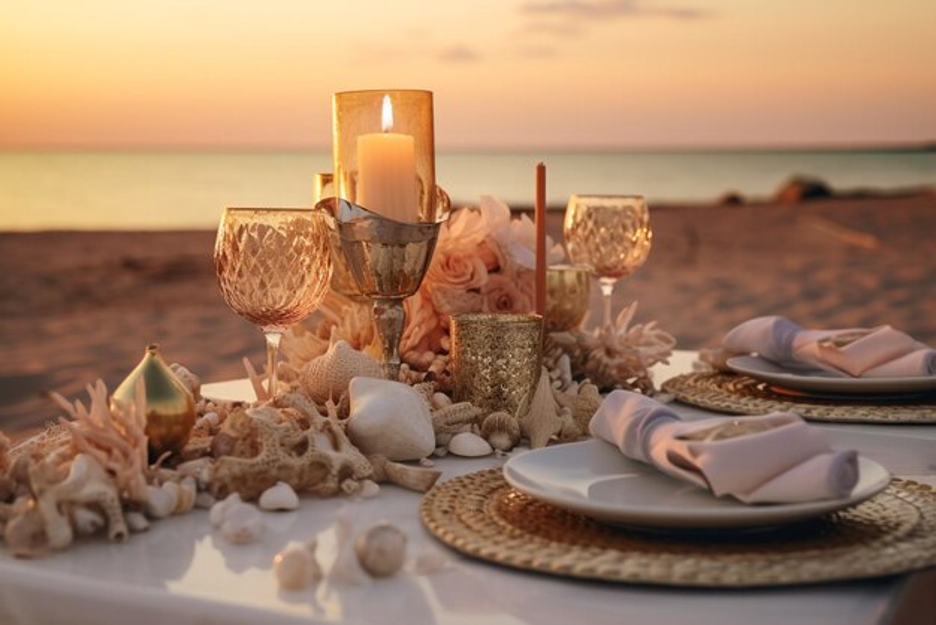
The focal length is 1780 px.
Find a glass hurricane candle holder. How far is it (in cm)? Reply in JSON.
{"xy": [385, 201], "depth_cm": 154.3}
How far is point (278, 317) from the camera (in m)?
1.45
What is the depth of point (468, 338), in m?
1.48
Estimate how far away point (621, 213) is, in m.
1.83
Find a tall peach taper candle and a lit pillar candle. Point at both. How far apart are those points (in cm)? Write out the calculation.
Tall peach taper candle: pixel (540, 238), depth ≈ 161.7 cm
Lit pillar candle: pixel (388, 171), depth ≈ 154.5 cm
Offset in the image plane ≈ 14.6 cm
Depth offset = 161.7 - 154.5 = 7.2 cm
Total distance = √(offset in the image plane² + depth offset²) = √(14.6² + 7.2²) = 16.3 cm
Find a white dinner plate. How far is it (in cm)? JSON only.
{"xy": [657, 491], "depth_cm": 123.7}
